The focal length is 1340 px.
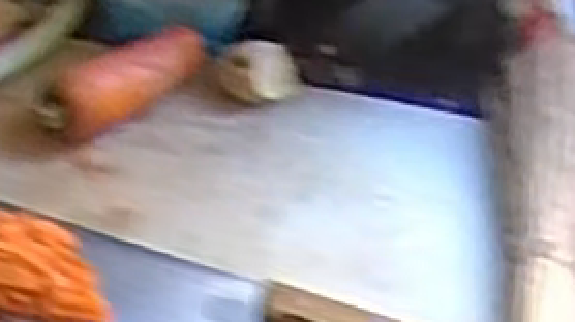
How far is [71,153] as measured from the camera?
83.6 cm

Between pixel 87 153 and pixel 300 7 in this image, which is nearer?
pixel 87 153

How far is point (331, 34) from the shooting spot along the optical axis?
102.1 centimetres

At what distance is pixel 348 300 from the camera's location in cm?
77.4

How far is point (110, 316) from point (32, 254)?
0.060 m

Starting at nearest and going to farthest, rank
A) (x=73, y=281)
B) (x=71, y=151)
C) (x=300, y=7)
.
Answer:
(x=73, y=281)
(x=71, y=151)
(x=300, y=7)

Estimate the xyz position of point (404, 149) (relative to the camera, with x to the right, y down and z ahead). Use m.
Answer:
(0.078, -0.007, 0.922)

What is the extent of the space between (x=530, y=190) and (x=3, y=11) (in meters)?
0.383

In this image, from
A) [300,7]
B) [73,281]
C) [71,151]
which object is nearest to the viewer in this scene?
[73,281]

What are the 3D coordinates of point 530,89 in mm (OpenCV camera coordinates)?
(162, -47, 925)

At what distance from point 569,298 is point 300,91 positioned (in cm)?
25.1

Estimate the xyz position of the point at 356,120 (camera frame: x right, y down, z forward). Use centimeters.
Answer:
(4.7, -2.8, 93.8)

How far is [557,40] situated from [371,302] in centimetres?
28.9

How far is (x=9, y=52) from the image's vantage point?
2.980ft

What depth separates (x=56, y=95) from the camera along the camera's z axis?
0.843 meters

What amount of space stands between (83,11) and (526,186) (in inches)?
13.19

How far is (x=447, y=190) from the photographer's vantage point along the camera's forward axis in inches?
35.03

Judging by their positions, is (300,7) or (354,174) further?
(300,7)

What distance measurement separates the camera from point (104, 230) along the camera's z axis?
807 millimetres

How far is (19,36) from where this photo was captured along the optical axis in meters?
0.921

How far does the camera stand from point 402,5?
0.968 meters

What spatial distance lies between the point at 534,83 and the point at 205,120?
22.3 centimetres
